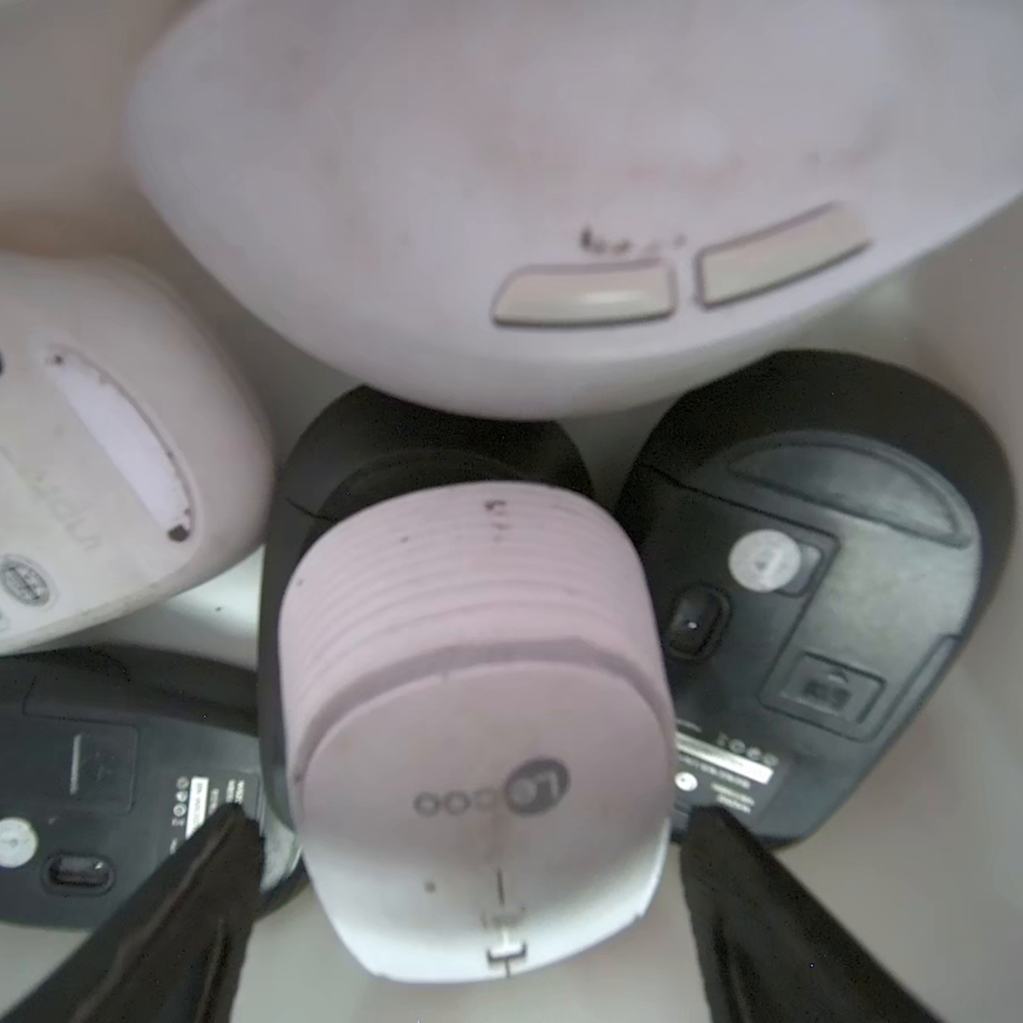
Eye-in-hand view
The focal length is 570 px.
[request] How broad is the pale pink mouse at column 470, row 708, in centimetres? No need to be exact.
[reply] 5 cm
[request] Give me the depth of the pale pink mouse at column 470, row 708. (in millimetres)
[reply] 73 mm
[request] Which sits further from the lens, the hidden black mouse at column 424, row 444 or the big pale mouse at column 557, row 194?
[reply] the hidden black mouse
